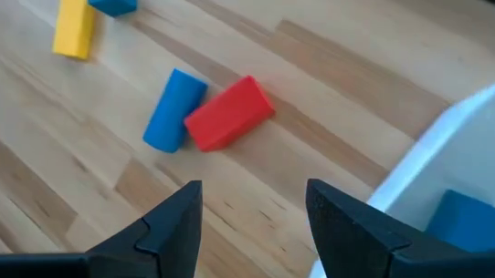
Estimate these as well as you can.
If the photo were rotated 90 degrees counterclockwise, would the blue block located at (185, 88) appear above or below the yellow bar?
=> above
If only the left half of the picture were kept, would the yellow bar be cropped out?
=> no
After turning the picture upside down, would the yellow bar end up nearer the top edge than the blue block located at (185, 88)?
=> no
